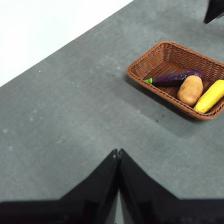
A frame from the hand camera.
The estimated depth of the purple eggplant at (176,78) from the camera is 630 mm.
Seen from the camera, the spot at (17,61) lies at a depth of 817 mm.
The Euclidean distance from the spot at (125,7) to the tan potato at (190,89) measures 620 mm.
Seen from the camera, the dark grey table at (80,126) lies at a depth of 653 mm.
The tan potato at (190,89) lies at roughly 572 mm from the camera.
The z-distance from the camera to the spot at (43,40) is 845 mm.
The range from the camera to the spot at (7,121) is 713 mm.
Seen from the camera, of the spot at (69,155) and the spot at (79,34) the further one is the spot at (79,34).
